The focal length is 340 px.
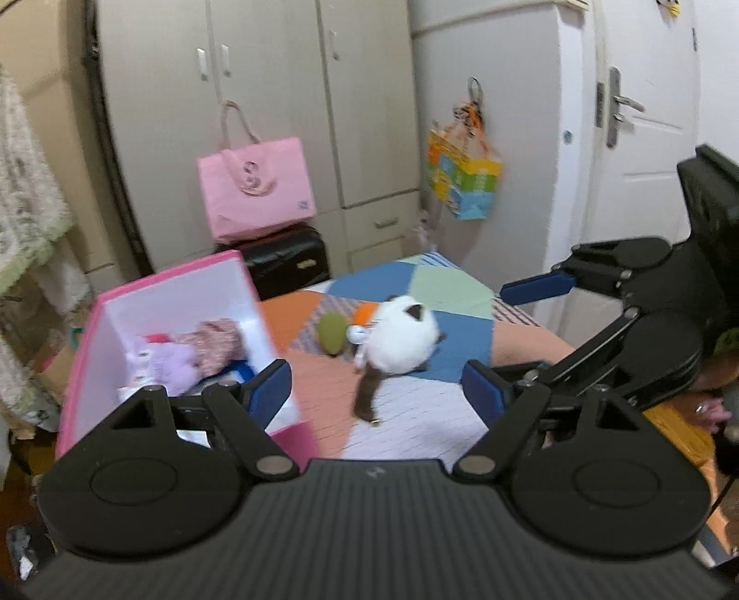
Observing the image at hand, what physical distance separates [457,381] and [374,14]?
1.174m

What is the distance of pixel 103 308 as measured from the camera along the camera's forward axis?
33.7 centimetres

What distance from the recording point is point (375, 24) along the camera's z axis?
0.930m

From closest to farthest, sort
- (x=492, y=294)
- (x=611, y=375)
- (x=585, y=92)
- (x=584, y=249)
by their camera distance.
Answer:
(x=611, y=375), (x=584, y=249), (x=492, y=294), (x=585, y=92)

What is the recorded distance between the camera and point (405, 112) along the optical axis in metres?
1.153

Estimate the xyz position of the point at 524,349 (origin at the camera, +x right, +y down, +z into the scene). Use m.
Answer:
(0.180, 0.076, 0.378)

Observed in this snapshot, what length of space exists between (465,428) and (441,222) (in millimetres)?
1091

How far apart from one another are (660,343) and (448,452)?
217mm

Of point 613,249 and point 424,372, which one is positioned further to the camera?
point 424,372

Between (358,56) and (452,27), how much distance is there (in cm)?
32.8

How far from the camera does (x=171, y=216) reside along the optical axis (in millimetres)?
929

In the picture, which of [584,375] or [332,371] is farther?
[332,371]

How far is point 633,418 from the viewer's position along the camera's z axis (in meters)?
0.065

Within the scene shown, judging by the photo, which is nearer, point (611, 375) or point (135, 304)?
point (611, 375)

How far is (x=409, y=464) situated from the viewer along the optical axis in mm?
61

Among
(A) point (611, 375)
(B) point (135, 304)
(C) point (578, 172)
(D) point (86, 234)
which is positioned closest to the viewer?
(A) point (611, 375)

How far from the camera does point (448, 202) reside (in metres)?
1.016

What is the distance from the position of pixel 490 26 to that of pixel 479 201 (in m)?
0.525

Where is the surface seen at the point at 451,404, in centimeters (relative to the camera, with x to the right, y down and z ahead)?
(7.8, 11.8, 32.5)

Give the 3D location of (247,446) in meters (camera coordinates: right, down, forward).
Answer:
(-0.027, 0.035, 0.065)

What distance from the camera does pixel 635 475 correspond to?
44 millimetres

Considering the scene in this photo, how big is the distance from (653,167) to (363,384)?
113.9cm

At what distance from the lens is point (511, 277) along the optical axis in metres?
1.012
